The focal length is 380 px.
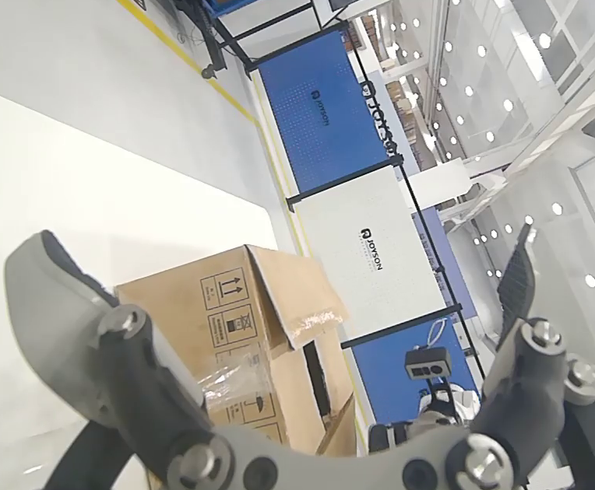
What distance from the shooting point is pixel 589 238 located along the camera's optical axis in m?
5.359

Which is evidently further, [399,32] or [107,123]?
[399,32]

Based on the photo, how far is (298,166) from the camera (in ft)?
11.347

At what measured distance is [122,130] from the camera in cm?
161.4

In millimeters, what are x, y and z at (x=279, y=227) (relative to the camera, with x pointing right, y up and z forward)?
(-141, 145, 3108)

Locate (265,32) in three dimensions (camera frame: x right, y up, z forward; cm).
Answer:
(-30.3, 192.4, 326.3)

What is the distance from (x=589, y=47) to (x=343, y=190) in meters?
3.699

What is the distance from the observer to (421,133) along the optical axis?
6.310 meters

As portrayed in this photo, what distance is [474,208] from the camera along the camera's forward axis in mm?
6517

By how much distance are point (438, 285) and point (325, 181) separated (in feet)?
4.399

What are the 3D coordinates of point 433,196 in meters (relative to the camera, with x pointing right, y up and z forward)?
(2.224, 0.790, 5.890)

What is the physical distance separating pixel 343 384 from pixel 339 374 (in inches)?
0.63

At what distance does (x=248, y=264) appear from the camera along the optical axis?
0.391m

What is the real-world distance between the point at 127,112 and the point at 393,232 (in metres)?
2.202

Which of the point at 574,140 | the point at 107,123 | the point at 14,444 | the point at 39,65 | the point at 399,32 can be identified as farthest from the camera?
the point at 399,32

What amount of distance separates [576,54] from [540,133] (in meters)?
1.179

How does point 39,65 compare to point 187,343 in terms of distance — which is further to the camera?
point 39,65

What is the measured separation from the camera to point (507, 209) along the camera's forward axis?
6654mm

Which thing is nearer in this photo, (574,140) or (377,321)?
(377,321)

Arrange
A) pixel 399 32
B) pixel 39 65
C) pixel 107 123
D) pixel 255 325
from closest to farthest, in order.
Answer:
pixel 255 325, pixel 39 65, pixel 107 123, pixel 399 32

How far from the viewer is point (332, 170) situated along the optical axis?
3.350 m

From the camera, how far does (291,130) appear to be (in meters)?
3.495

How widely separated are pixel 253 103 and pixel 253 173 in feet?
3.422
